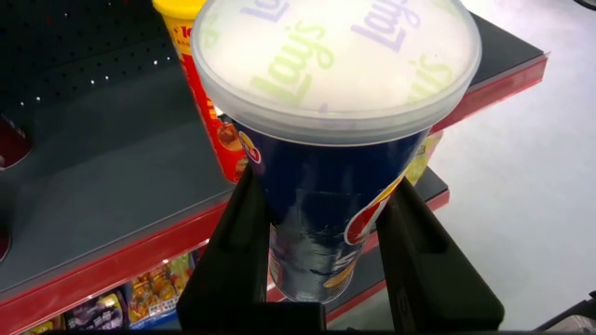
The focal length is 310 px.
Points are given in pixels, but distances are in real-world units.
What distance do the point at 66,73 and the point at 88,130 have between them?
0.106 meters

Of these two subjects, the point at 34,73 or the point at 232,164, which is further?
the point at 34,73

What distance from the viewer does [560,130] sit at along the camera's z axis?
1612 millimetres

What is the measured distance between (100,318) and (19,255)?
16.97 inches

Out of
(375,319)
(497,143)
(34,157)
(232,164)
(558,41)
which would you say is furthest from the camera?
(558,41)

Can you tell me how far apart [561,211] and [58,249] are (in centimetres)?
178.6

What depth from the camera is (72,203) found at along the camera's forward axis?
34.3 cm

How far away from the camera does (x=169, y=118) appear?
423 millimetres

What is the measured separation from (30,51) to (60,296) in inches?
13.18

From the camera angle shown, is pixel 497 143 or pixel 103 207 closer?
pixel 103 207

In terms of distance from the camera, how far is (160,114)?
0.430 m

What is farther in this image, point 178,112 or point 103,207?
point 178,112

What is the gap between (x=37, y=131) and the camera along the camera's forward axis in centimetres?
42.0

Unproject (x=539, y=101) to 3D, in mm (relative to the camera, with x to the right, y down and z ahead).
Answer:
(1389, -412, 1726)

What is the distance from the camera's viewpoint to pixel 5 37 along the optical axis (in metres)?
0.386

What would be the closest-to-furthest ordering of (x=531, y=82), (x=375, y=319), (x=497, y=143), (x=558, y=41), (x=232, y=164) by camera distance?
(x=232, y=164), (x=531, y=82), (x=375, y=319), (x=497, y=143), (x=558, y=41)

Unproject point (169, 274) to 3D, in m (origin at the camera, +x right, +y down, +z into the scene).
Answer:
(-0.293, 0.230, 0.674)

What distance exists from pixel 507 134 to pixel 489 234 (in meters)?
0.627

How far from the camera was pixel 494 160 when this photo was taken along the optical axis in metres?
1.511

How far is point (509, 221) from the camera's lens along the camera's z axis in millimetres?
1335

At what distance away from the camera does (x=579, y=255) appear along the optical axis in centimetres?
125.4

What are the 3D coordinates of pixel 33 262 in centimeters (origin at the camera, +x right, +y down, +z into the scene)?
(-26.8, 9.1, 30.1)

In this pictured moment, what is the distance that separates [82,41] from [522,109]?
6.686 feet
